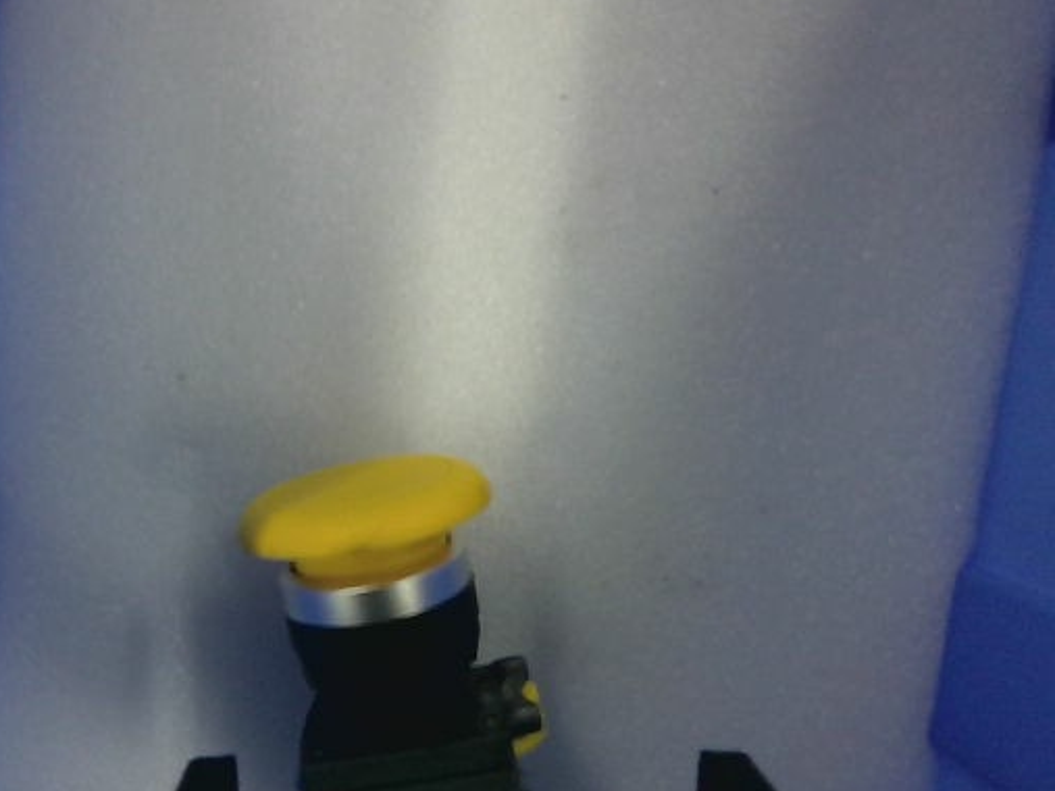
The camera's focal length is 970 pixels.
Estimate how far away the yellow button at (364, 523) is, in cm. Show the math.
Physical span: about 3.6 cm
Edge pixels: (248, 547), (487, 499)
Apparent span = sqrt((487 - 248)^2 + (547 - 499)^2) = 244 px
Depth = focal length * physical span / apparent span = 970 * 3.6 / 244 = 14.3 cm
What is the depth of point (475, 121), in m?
0.16
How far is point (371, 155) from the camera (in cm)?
16.3
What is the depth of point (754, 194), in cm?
16.5
